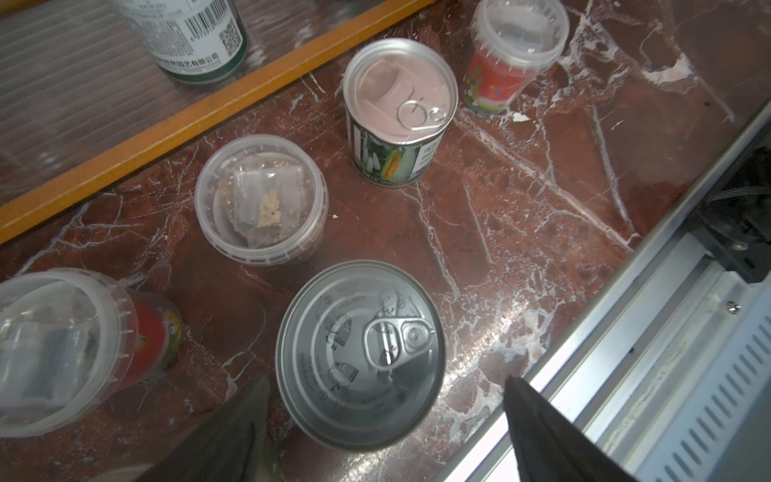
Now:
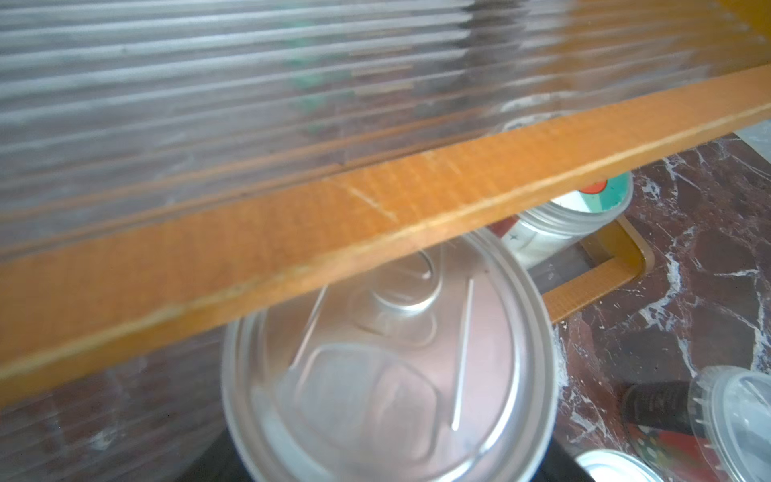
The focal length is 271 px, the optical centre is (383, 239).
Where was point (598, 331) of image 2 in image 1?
[445, 36]
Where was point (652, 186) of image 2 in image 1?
out of view
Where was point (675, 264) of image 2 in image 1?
out of view
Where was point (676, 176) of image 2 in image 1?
out of view
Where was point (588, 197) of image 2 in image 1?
out of view
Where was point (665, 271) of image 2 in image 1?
out of view
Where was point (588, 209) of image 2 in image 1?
out of view
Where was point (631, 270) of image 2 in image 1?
out of view
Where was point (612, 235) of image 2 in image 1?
out of view
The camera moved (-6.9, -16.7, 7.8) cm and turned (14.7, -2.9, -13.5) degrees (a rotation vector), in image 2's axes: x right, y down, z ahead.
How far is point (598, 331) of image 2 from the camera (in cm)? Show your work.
Match in image 1: (445, 36)
Lens distortion: small, but non-square pixels can throw off triangulation
Depth by eye ~ 22.5 cm
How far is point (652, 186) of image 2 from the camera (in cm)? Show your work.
Match in image 1: out of view, so can't triangulate
Depth by eye ~ 31.0 cm
